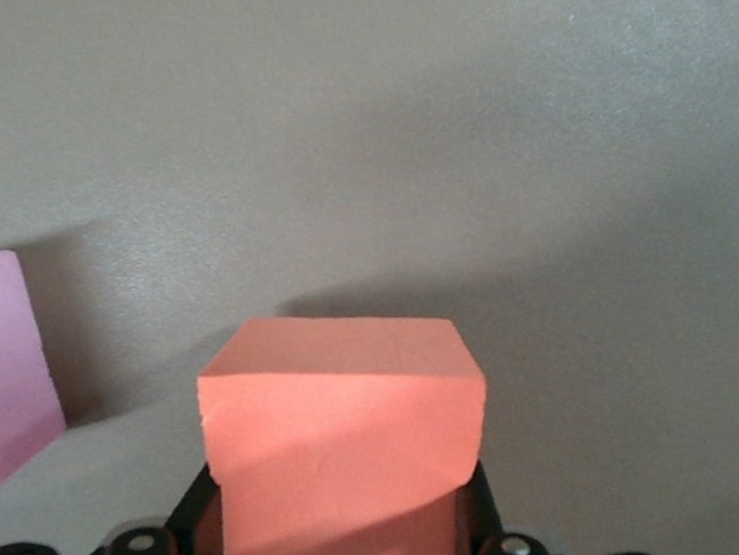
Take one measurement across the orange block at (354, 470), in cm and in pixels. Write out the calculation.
Physical size ≈ 5.7 cm
Opposite edges: (212, 470), (472, 470)
Size in the image = 472 − 212 = 260 px
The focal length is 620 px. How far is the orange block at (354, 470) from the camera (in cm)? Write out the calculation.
Depth = focal length × physical size / size in the image = 620 × 5.7 / 260 = 13.6 cm
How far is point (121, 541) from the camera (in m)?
0.115
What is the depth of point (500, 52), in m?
0.203
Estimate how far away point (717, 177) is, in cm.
21.1
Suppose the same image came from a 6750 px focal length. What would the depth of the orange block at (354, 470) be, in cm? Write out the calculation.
Depth = focal length × physical size / size in the image = 6750 × 5.7 / 260 = 148.0 cm
